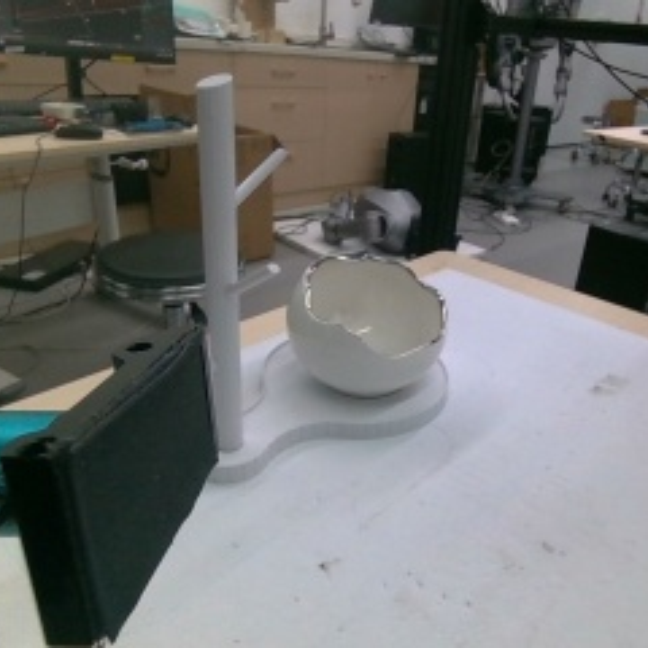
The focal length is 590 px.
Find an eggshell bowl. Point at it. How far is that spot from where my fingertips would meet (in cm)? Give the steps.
Where the fingertips would meet: pixel (458, 356), depth ≈ 11.2 cm
Eggshell bowl: pixel (368, 317), depth ≈ 53.7 cm
Ahead = object depth - fingertip depth = 53.7 - 11.2 = 42.5 cm
Right of the fingertips ≈ -4.2 cm
Down from the fingertips ≈ -1.1 cm
Distance = √(ahead² + right² + down²) = √(42.5² + (-4.2)² + (-1.1)²) = 42.7 cm
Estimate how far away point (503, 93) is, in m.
4.215
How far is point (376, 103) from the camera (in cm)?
352.5
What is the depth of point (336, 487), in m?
0.412
